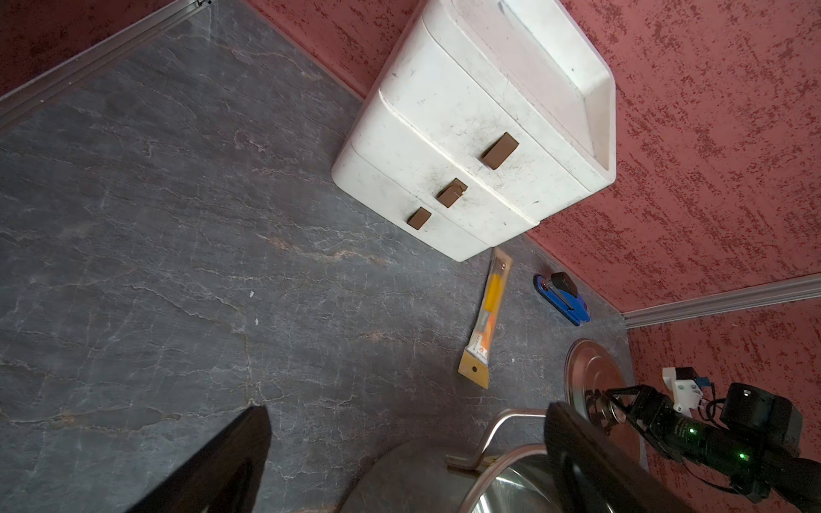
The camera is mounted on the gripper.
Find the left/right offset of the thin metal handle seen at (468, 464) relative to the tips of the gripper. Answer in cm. 4.9 cm to the right
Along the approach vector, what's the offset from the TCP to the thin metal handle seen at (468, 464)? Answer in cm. about 7.4 cm
